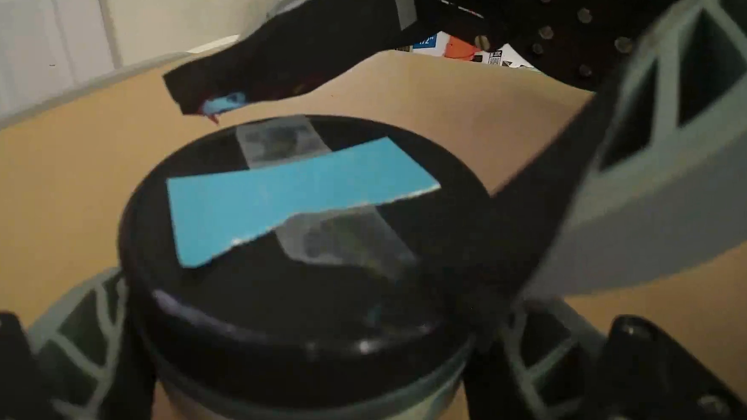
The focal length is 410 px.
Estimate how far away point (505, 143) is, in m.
0.259
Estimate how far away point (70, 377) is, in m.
0.063
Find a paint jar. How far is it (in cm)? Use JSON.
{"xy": [310, 371], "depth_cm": 5.1}
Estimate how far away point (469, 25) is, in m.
0.141
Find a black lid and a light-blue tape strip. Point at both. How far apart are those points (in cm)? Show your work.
Black lid: pixel (265, 327), depth ≈ 5.2 cm
Light-blue tape strip: pixel (220, 211), depth ≈ 7.1 cm
Gap in the image plane ≈ 1.6 cm
Depth gap = 7.1 − 5.2 = 1.9 cm
Straight-line distance = √(gap in the image plane² + depth gap²) = √(1.6² + 1.9²) = 2.5 cm
